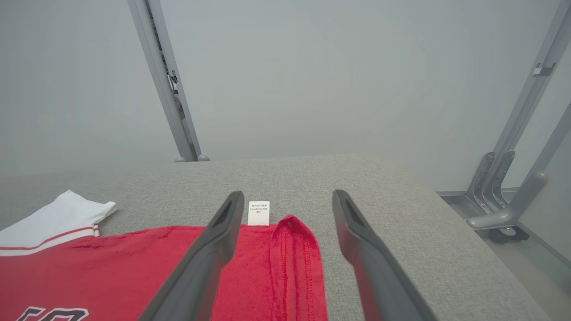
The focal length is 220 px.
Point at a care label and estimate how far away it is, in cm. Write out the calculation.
Location: (258, 207)
Edges: (258, 201), (258, 225)
Span in pixels = 225 - 201 = 24 px
True span ≈ 2.8 cm
Depth = focal length * true span / span in pixels = 220 * 2.8 / 24 = 25.7 cm
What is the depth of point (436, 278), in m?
0.22
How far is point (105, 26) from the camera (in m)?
0.53
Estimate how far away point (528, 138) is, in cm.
66.1
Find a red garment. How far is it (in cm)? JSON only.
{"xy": [92, 279], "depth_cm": 20.6}
